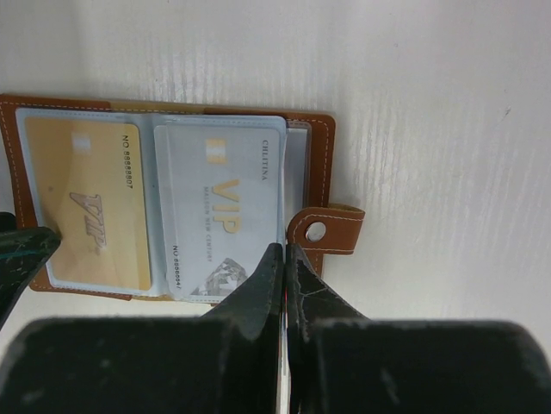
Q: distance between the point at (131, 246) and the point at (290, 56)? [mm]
118 mm

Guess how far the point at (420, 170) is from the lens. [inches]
6.7 in

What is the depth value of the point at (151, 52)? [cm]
16.5 cm

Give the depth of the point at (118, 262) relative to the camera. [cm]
19.2 cm

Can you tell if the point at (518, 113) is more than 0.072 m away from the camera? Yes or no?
yes

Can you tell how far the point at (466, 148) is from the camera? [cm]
16.4 cm

